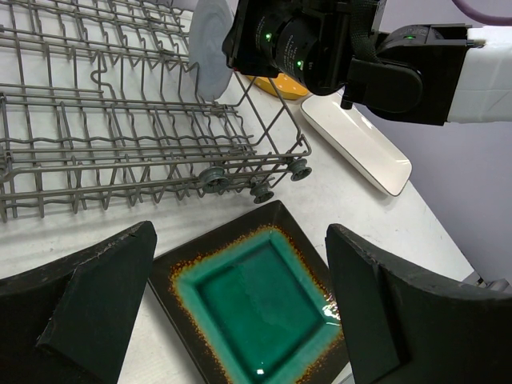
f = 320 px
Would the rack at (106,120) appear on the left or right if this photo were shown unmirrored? left
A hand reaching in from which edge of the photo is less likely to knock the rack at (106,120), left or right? right
